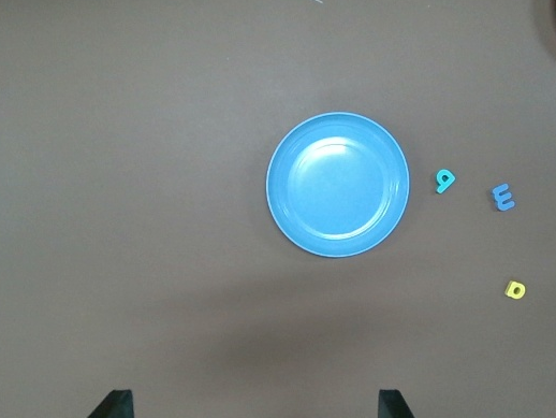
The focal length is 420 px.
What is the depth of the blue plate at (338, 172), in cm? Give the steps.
True size ≈ 19.5 cm
Edges: (337, 113), (337, 256)
Size in pixels = 256 − 113 = 143 px
Depth = focal length × true size ÷ size in pixels = 420 × 19.5 ÷ 143 = 57.3 cm
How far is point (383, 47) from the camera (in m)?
0.567
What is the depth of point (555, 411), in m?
0.651
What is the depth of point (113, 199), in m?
0.589
